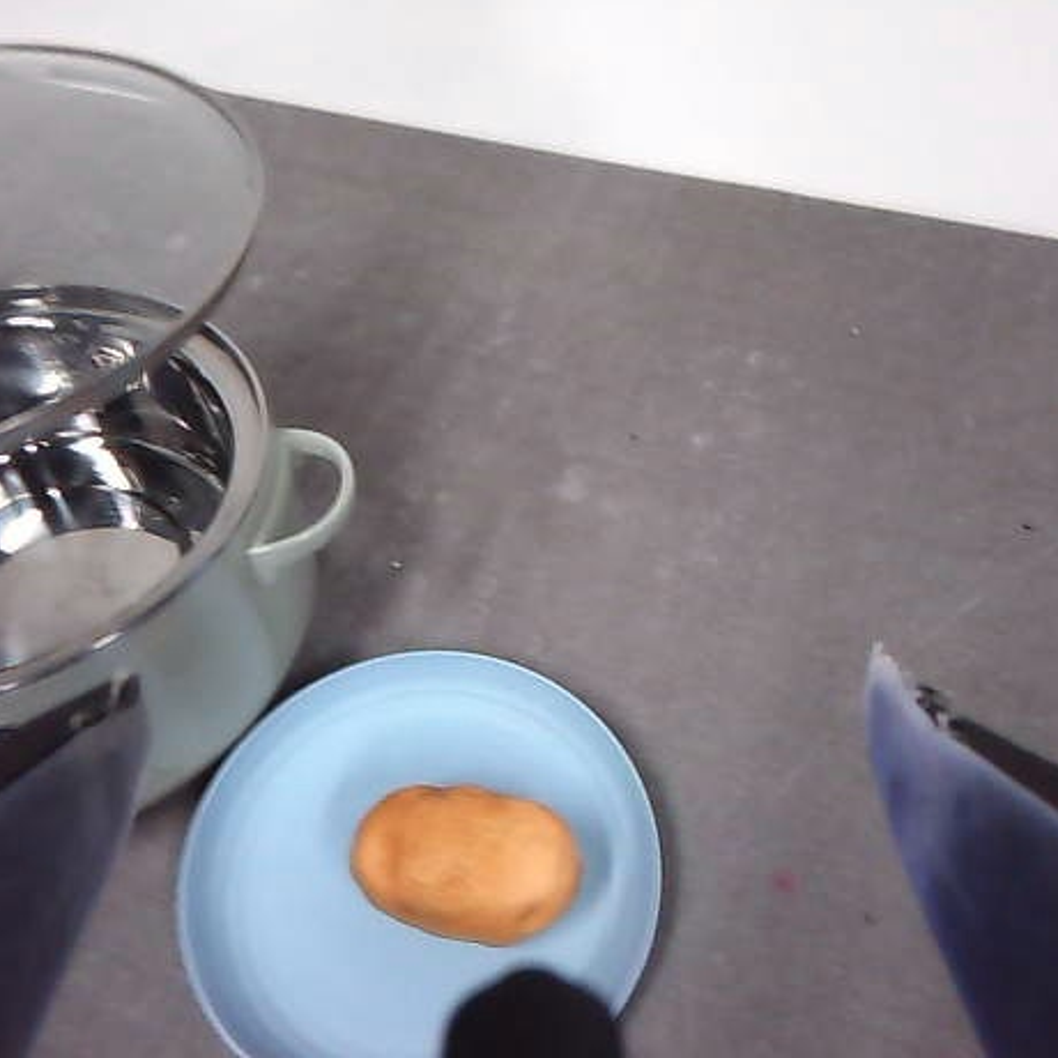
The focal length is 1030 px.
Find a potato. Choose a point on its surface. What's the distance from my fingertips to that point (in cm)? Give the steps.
Where the fingertips would meet: pixel (514, 702), depth ~ 13.4 cm
Potato: pixel (474, 863), depth ~ 40.5 cm
Ahead = object depth - fingertip depth = 40.5 - 13.4 = 27.1 cm
Right of the fingertips ~ -1.6 cm
Down from the fingertips ~ 11.5 cm
Total distance = sqrt(ahead**2 + right**2 + down**2) = sqrt(27.1**2 + (-1.6)**2 + 11.5**2) = 29.5 cm
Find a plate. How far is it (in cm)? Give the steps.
Location: (304, 971)
Edges: (185, 854), (658, 854)
Span in the image = 658 - 185 = 473 px
Physical span ~ 20.1 cm
Depth = focal length * physical span / span in the image = 1030 * 20.1 / 473 = 43.8 cm
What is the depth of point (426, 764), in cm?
48.7
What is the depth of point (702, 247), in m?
0.748
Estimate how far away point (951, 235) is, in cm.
75.2
